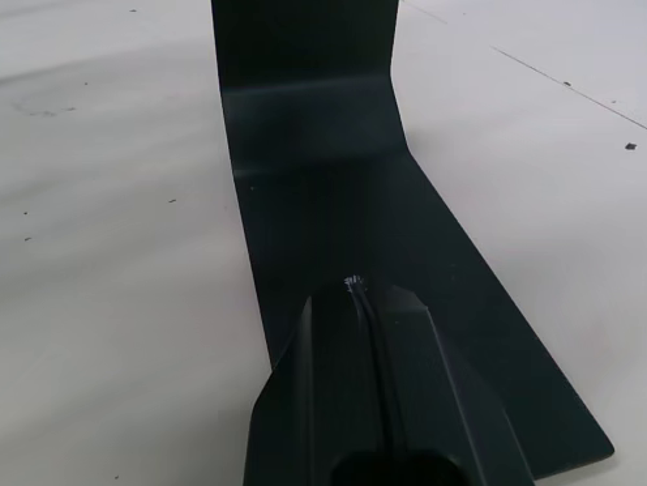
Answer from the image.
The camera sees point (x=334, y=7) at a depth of 0.133 m.
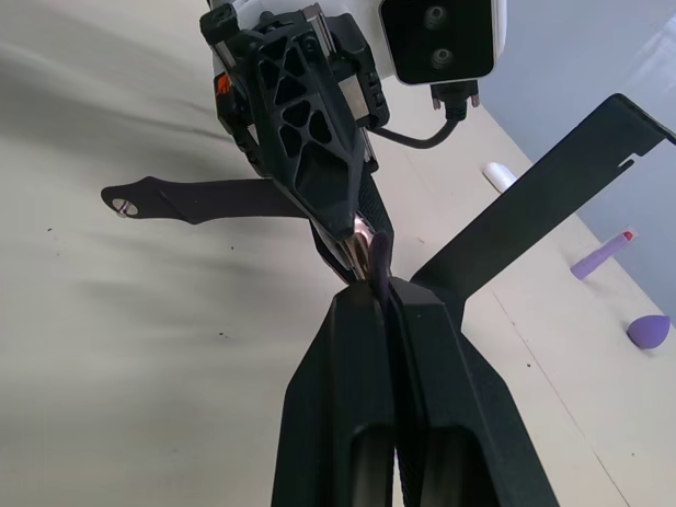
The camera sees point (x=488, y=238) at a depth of 0.262 m.
